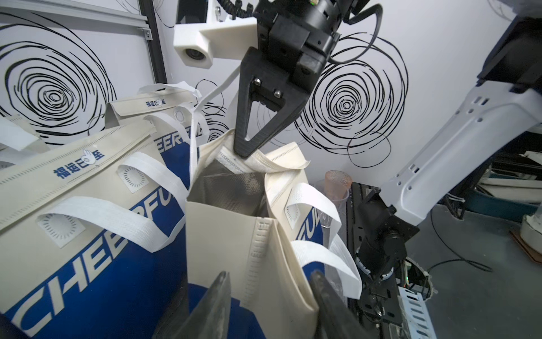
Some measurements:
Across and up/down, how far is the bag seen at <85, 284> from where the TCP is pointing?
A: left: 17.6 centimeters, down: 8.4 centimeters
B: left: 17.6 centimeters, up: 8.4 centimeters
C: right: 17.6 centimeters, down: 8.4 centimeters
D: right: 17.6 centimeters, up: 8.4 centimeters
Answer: A
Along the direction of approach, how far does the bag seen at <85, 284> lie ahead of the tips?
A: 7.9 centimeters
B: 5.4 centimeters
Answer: B
